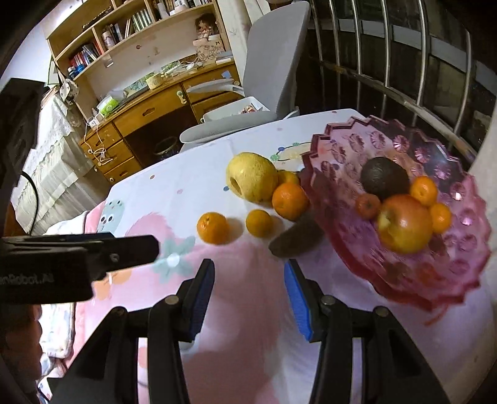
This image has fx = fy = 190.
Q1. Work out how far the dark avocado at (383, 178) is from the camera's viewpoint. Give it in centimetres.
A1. The camera is 18.4 centimetres from the dark avocado at (383, 178).

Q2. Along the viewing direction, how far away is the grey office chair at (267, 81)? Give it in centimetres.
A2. 51.9 centimetres or so.

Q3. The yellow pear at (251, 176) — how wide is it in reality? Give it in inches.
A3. That'd be about 2.6 inches.

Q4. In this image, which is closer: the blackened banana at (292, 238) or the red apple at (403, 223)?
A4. It's the red apple.

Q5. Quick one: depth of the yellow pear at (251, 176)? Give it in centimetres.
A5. Around 21.7 centimetres.

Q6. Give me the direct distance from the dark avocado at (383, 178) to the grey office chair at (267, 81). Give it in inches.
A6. About 20.9 inches apart.

